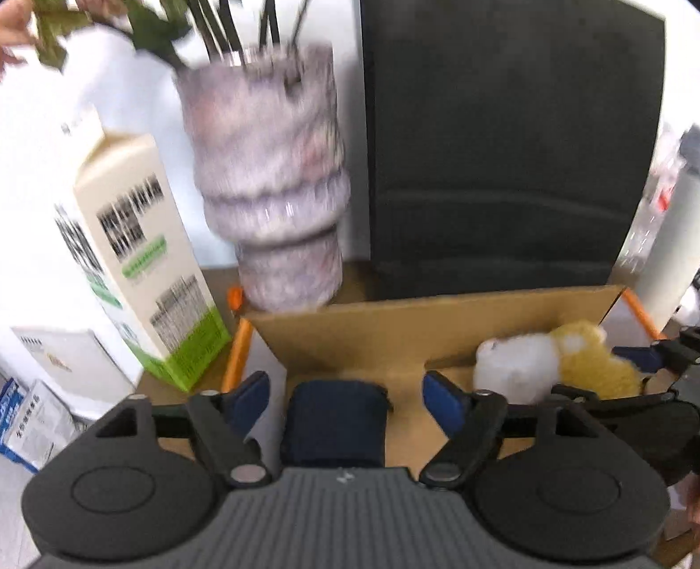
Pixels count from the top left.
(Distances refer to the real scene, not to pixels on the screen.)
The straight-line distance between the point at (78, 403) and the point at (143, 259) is 1.07 m.
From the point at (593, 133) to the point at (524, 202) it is 0.09 m.
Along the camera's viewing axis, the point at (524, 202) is 0.24 m out.
